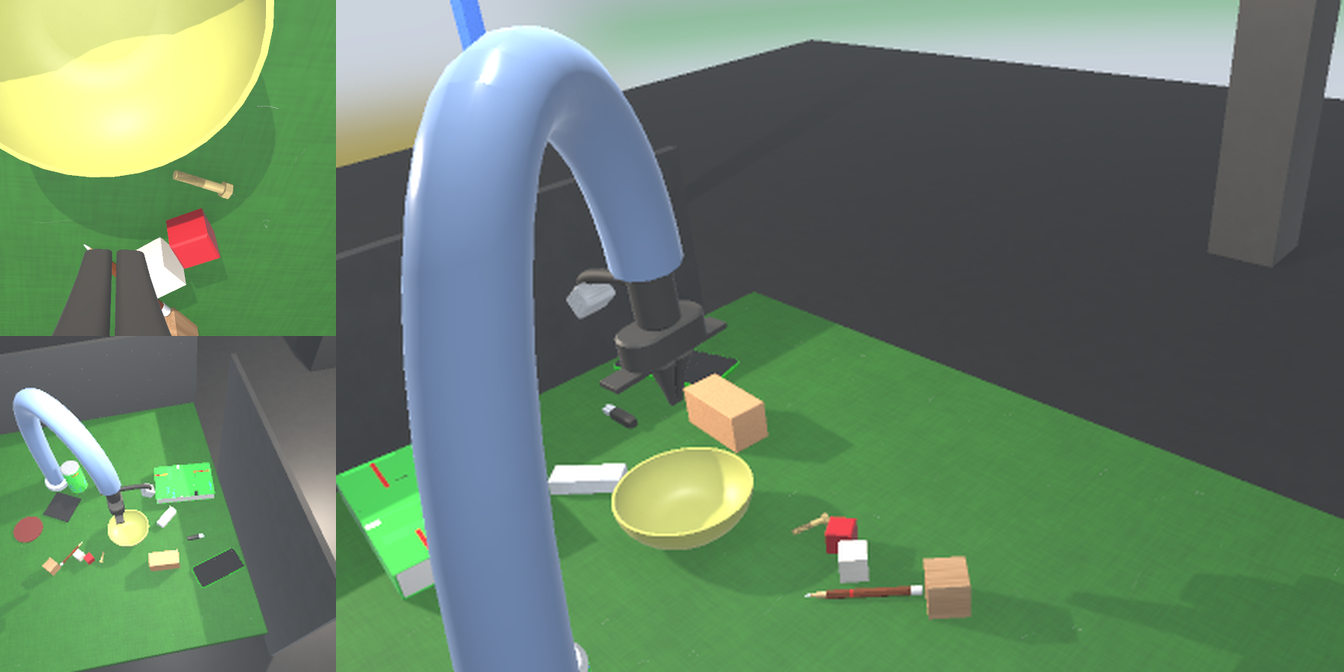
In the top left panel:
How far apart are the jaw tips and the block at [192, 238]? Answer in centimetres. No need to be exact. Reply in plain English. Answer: The fingertips are 18 centimetres from the block at [192, 238].
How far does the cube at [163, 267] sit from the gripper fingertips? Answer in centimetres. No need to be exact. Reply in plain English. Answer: Something like 20 centimetres.
